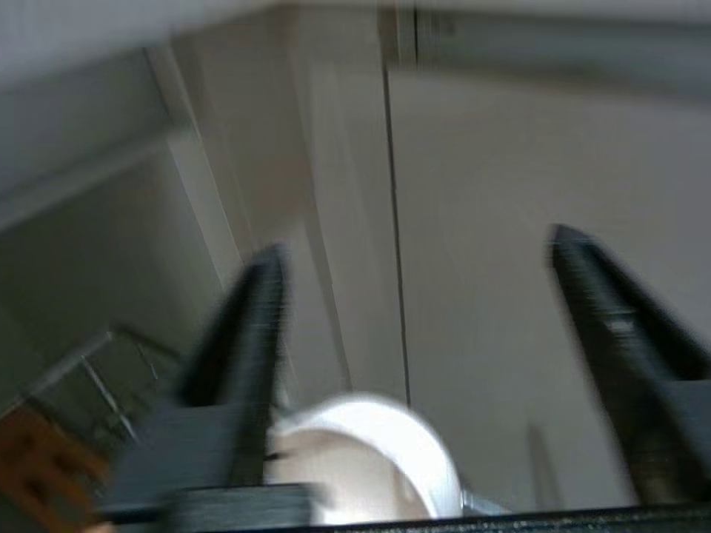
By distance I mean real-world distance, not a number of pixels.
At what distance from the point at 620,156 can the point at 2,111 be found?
0.267 metres

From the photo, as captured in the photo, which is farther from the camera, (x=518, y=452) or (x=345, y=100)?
(x=518, y=452)

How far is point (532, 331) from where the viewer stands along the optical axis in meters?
0.307

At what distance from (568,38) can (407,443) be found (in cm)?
20.7

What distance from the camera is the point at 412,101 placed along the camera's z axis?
258mm

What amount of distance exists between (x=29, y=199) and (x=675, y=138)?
284 mm

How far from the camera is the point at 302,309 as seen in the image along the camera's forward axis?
0.399 m

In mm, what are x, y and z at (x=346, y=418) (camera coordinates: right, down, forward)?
(-5, 82, 261)

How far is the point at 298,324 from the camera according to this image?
1.322 feet

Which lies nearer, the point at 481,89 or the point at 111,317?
the point at 481,89

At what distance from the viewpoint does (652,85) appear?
0.190 meters

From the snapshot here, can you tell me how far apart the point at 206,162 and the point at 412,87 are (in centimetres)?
12.6

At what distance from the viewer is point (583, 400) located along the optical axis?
318 mm

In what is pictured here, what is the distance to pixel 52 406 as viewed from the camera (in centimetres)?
38.6

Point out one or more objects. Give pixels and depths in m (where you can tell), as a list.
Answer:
- bowl (371, 460)
- wooden strip (31, 460): 0.331 m

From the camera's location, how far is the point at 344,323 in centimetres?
42.9

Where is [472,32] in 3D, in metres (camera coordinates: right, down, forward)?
(0.054, -0.108, 0.219)

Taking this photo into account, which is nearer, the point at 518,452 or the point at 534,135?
the point at 534,135
